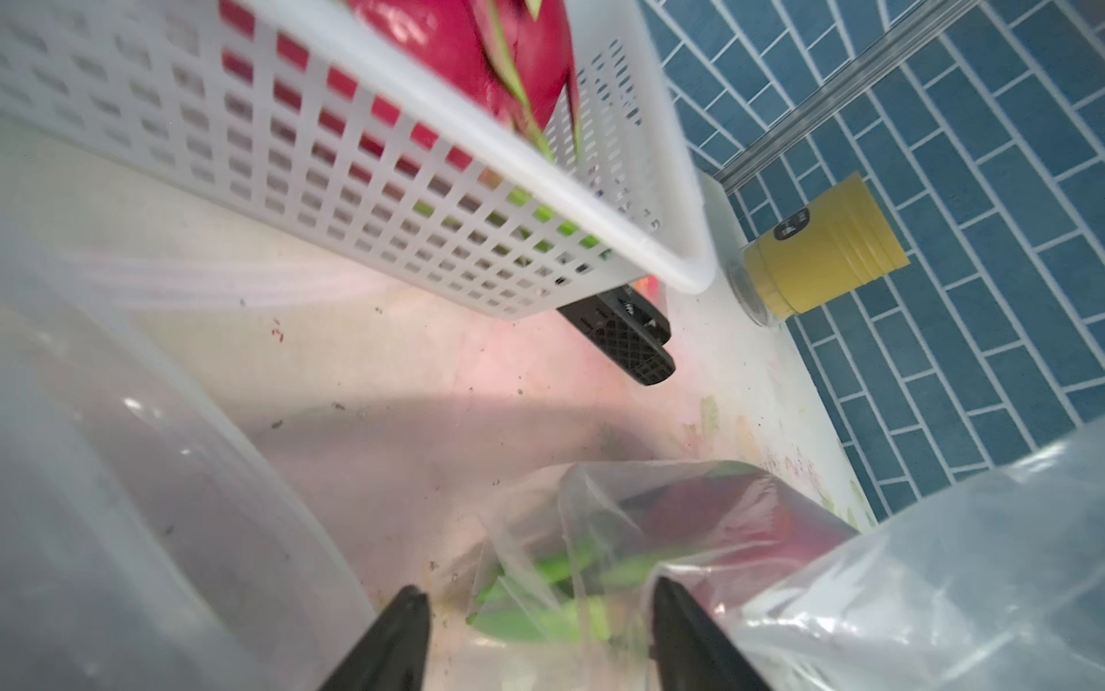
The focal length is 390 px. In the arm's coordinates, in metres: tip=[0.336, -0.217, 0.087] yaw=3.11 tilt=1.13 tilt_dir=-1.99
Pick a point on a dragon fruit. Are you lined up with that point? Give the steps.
Dragon fruit: pixel (496, 46)
Spot straight below the gripper: (416, 597)
Gap right in the image ≈ -0.036 m (measured in the arm's xy plane; from this camera angle, the point appears right of the landing spot)
Gap up in the image ≈ 0.172 m
Image right, in the arm's axes = (cos(yaw), sin(yaw)) = (cos(3.11), sin(3.11)) = (-1.000, 0.032)
Image up, in the arm's axes = (-sin(yaw), cos(yaw)) = (-0.032, -1.000)
Move = gap right × image right + gap up × image up = -0.036 × (-1.000, 0.032) + 0.172 × (-0.032, -1.000) = (0.030, -0.173) m
Target = tip + move = (0.336, -0.217) + (0.030, -0.173) = (0.366, -0.390) m
Length of the move = √(0.030² + (-0.173)²) = 0.176 m
Lined up (within 0.02 m)? 0.176 ≥ 0.02, so no
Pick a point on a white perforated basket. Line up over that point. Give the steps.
White perforated basket: pixel (259, 102)
Spot straight below the gripper: (416, 597)
Gap right in the image ≈ -0.090 m
Gap up in the image ≈ 0.106 m
Image right, in the arm's axes = (cos(yaw), sin(yaw)) = (cos(3.11), sin(3.11)) = (-1.000, 0.032)
Image up, in the arm's axes = (-sin(yaw), cos(yaw)) = (-0.032, -1.000)
Move = gap right × image right + gap up × image up = -0.090 × (-1.000, 0.032) + 0.106 × (-0.032, -1.000) = (0.087, -0.109) m
Target = tip + move = (0.336, -0.217) + (0.087, -0.109) = (0.423, -0.326) m
Length of the move = √(0.087² + (-0.109)²) = 0.139 m
Lined up before moving (within 0.02 m)? 0.139 ≥ 0.02, so no
